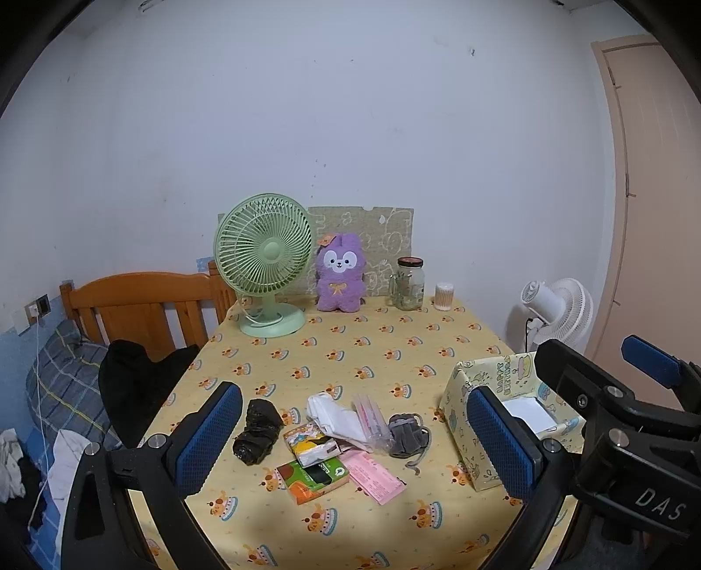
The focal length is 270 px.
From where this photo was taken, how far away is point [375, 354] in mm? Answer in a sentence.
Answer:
Seen from the camera, point [375, 354] lies at a depth of 554 mm.
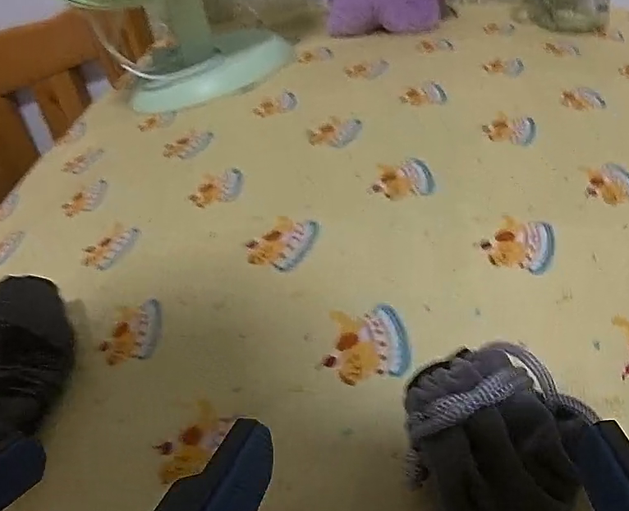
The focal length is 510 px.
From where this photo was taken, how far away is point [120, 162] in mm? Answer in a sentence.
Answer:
Seen from the camera, point [120, 162] lies at a depth of 392 mm.
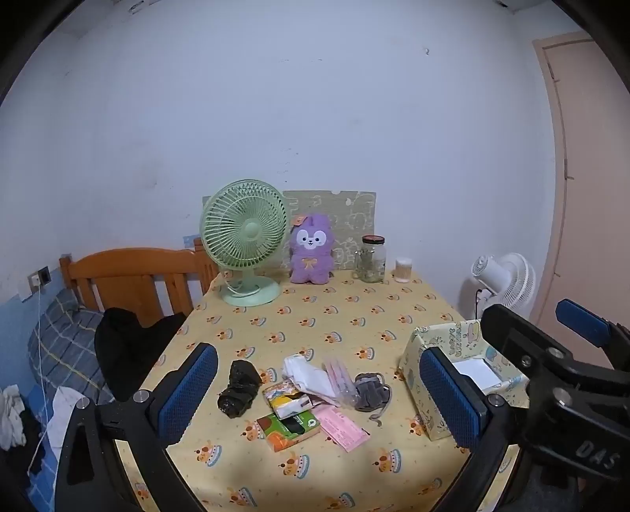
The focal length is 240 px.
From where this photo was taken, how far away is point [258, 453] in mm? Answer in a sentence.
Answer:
Seen from the camera, point [258, 453] lies at a depth of 250 mm.
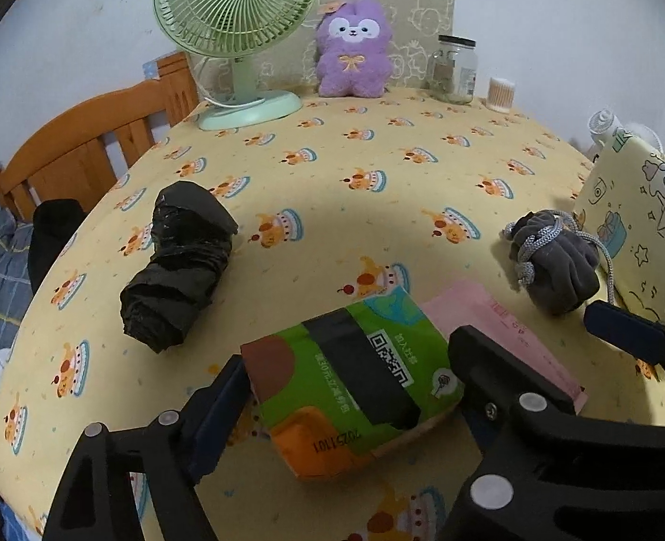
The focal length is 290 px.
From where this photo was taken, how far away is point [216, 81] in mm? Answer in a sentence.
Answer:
Seen from the camera, point [216, 81] lies at a depth of 510 mm.
